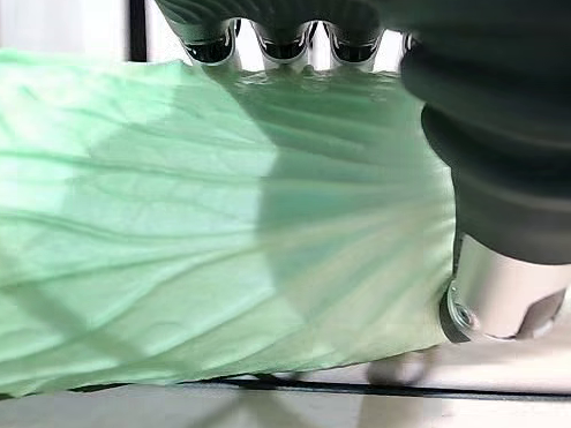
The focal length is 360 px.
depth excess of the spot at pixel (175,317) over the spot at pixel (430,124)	3.6cm
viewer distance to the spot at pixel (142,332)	10.4cm
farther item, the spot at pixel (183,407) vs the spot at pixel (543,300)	the spot at pixel (183,407)
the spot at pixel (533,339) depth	9.8cm
